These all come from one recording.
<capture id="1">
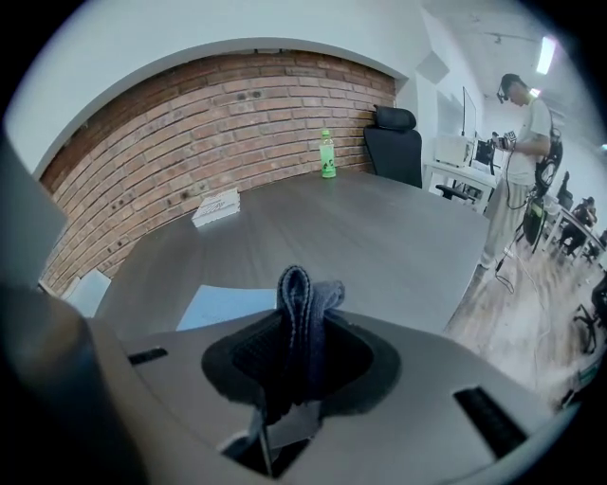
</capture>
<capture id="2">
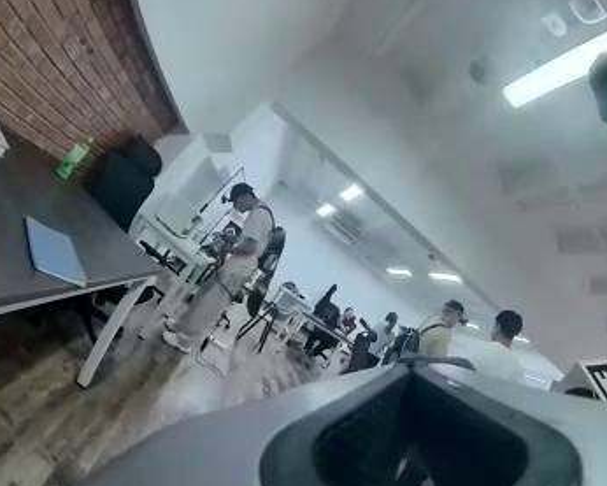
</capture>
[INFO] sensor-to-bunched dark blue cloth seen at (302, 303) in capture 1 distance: 0.10 meters
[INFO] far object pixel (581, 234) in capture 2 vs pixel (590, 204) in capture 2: pixel (581, 234) in capture 2
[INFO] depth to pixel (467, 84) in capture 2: 1.82 meters
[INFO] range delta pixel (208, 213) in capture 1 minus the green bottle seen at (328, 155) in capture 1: -0.13 meters
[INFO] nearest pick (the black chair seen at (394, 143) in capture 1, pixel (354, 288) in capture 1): pixel (354, 288) in capture 1
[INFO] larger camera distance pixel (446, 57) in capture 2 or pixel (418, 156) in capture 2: pixel (418, 156) in capture 2
